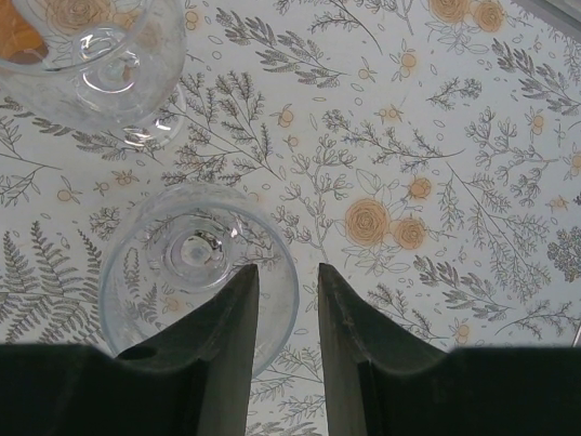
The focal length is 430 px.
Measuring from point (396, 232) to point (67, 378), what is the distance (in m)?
0.343

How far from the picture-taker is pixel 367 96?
34.6 cm

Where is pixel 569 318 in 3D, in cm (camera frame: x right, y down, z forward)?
(26.9, 9.7, 40.5)

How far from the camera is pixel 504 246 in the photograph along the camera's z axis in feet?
1.259

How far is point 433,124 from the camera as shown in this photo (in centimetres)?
36.1

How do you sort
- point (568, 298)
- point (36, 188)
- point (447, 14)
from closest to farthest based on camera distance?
point (36, 188) → point (447, 14) → point (568, 298)

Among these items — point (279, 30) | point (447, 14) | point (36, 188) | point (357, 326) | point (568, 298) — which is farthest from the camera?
point (568, 298)

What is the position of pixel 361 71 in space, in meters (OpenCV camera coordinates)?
(0.058, -0.118, 0.344)

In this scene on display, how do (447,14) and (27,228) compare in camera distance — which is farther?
(447,14)

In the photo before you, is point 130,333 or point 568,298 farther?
point 568,298

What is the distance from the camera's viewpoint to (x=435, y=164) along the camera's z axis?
364mm

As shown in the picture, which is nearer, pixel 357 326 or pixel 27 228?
pixel 357 326

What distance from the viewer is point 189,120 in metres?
0.316

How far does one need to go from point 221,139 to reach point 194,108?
30 millimetres

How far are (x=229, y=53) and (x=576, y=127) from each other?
325 mm

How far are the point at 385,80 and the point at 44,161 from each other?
26.6cm

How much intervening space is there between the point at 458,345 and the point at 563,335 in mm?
115

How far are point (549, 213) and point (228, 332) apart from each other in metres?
0.399

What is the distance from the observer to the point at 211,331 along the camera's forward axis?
8.6 cm

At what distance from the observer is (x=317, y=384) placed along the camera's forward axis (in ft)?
1.150

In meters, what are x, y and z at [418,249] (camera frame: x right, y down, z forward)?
(0.109, 0.027, 0.364)

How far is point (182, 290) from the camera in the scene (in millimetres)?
320

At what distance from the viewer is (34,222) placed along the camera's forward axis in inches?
11.67
